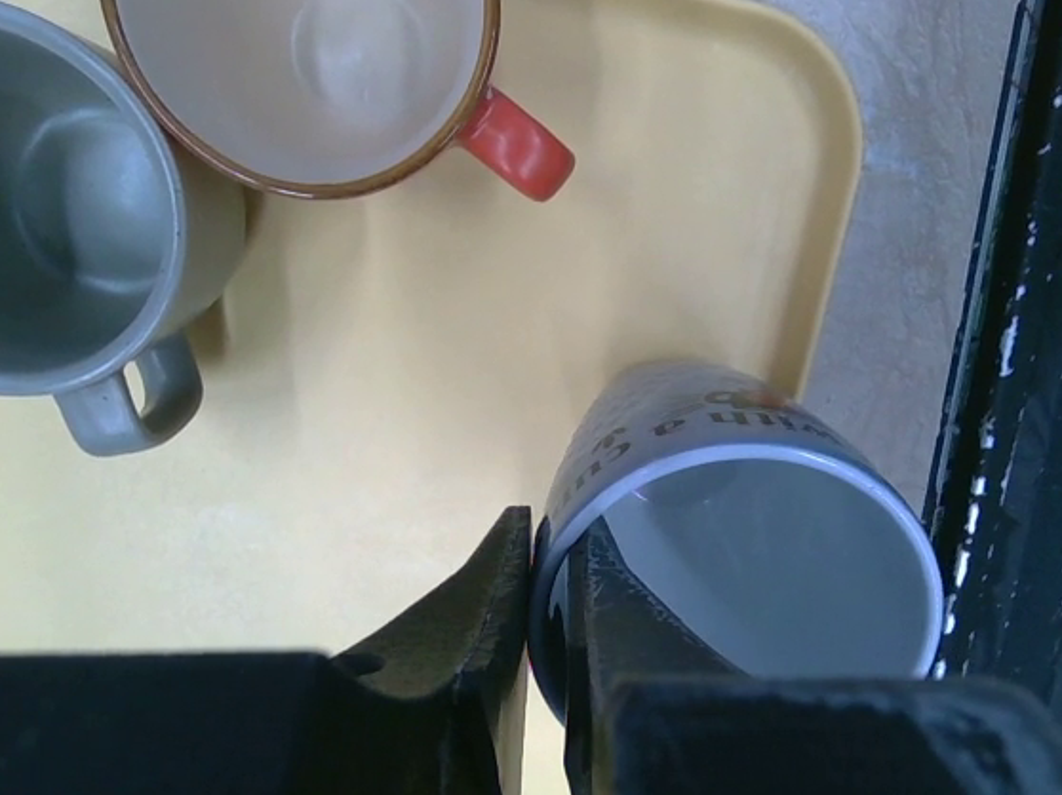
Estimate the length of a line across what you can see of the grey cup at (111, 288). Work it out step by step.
Real span ≈ 7.3 cm
Edge pixels: (111, 63), (111, 453)
Span in pixels = 453 - 63 = 390 px
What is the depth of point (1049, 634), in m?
0.24
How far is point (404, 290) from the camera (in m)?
0.19
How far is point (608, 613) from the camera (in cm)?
9.0
